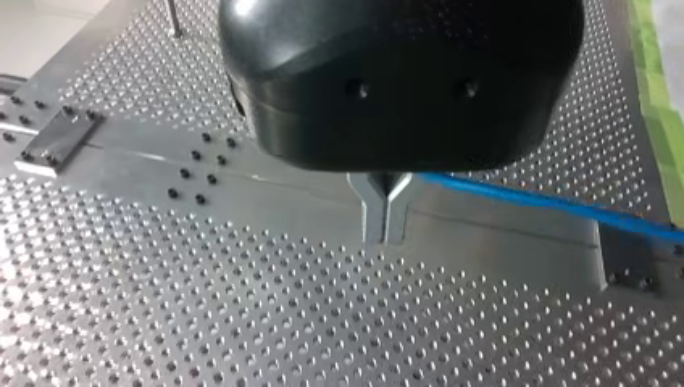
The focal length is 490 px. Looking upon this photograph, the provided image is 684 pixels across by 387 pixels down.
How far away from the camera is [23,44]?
1780 millimetres

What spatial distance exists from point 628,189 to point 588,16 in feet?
1.280

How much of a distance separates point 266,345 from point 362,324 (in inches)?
3.35

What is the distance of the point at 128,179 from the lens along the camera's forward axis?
529 mm

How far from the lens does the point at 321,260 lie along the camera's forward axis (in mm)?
479

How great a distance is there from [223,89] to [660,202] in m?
0.541

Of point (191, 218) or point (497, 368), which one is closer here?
point (497, 368)

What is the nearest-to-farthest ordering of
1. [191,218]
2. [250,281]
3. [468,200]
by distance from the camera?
[250,281]
[191,218]
[468,200]

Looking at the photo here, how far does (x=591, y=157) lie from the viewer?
0.596 metres

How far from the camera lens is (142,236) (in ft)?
1.587

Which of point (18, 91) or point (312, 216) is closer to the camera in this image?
point (312, 216)

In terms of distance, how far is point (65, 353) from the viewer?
407mm

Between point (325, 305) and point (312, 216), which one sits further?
point (312, 216)

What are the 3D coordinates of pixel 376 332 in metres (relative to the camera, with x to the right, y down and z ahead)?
(0.026, 0.110, 0.435)

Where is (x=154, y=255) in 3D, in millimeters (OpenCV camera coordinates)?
(-186, 45, 472)

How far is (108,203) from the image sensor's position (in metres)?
0.506

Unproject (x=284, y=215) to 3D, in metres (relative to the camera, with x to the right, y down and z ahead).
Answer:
(-0.066, 0.007, 0.512)

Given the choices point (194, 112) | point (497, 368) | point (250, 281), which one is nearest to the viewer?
point (497, 368)

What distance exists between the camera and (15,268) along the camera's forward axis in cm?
45.2

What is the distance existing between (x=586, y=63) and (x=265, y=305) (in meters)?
0.591

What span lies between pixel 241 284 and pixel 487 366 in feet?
0.760

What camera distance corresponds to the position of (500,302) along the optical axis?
0.465 metres

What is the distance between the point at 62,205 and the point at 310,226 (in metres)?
0.253
